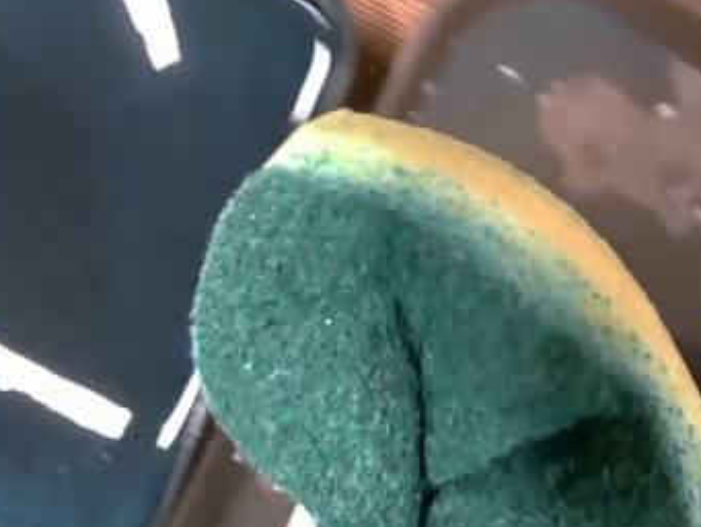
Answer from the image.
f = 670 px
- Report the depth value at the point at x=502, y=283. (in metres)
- Close to 0.07 metres.
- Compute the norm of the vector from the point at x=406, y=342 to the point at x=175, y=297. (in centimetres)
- That's roughly 18 centimetres.
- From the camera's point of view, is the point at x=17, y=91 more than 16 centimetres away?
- yep
